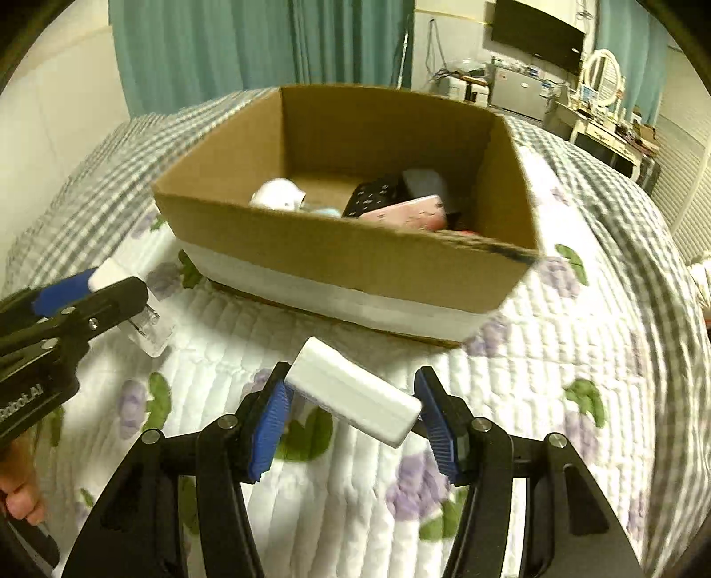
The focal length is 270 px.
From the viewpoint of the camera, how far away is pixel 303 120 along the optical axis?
0.794 feet

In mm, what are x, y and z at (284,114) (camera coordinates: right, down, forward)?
(-75, -197, 237)

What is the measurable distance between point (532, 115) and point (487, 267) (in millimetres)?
2006

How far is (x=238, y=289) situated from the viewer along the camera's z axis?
0.623 ft

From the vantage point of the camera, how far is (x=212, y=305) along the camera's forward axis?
0.653 feet

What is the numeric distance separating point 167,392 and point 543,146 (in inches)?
24.24

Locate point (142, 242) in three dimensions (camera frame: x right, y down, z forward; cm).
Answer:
(-23.0, -6.2, 22.7)

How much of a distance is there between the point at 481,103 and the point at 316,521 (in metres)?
1.962

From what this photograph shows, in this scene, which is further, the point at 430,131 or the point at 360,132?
the point at 360,132

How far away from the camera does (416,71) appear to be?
149.9 centimetres

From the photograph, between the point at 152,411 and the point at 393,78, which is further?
the point at 393,78

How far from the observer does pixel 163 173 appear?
0.133m

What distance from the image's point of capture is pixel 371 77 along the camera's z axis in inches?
64.37

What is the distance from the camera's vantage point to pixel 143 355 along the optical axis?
6.59 inches

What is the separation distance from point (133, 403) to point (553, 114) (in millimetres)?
2471

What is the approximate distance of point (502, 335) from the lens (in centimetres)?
18.1

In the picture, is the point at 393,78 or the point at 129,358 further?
the point at 393,78
